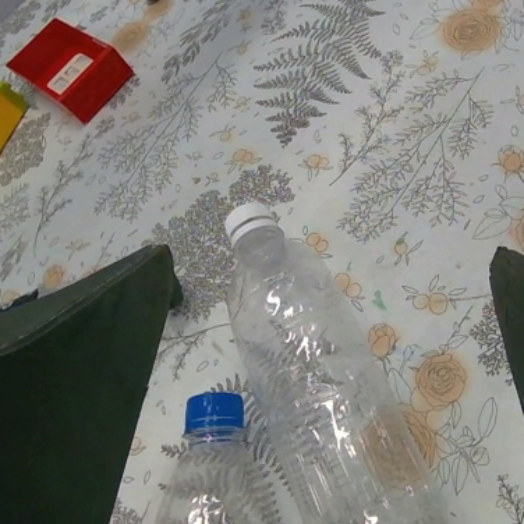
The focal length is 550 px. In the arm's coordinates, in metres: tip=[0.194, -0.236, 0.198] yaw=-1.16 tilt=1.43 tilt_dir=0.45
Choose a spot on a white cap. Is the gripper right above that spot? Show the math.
White cap: at (251, 216)
Spot straight below the gripper: (415, 392)
Offset right in the picture ≈ -0.085 m
Offset up in the picture ≈ 0.095 m
Picture right, in the arm's axes = (cos(yaw), sin(yaw)) = (cos(-1.16), sin(-1.16)) = (0.399, -0.917)
Picture up, in the arm's axes = (-sin(yaw), cos(yaw)) = (0.917, 0.399)
Move = offset right × picture right + offset up × picture up = -0.085 × (0.399, -0.917) + 0.095 × (0.917, 0.399) = (0.053, 0.116) m
Goal = tip + move = (0.194, -0.236) + (0.053, 0.116) = (0.247, -0.120) m
Distance to move = √(0.053² + 0.116²) = 0.128 m
Lined up (within 0.02 m)? 0.128 ≥ 0.02, so no
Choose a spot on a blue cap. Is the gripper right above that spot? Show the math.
Blue cap: at (213, 409)
Spot straight below the gripper: (415, 392)
Offset right in the picture ≈ -0.098 m
Offset up in the picture ≈ -0.012 m
Picture right, in the arm's axes = (cos(yaw), sin(yaw)) = (cos(-1.16), sin(-1.16)) = (0.399, -0.917)
Picture up, in the arm's axes = (-sin(yaw), cos(yaw)) = (0.917, 0.399)
Move = offset right × picture right + offset up × picture up = -0.098 × (0.399, -0.917) + (-0.012) × (0.917, 0.399) = (-0.050, 0.085) m
Goal = tip + move = (0.194, -0.236) + (-0.050, 0.085) = (0.144, -0.151) m
Distance to move = √((-0.050)² + 0.085²) = 0.099 m
Lined up (within 0.02 m)? 0.099 ≥ 0.02, so no
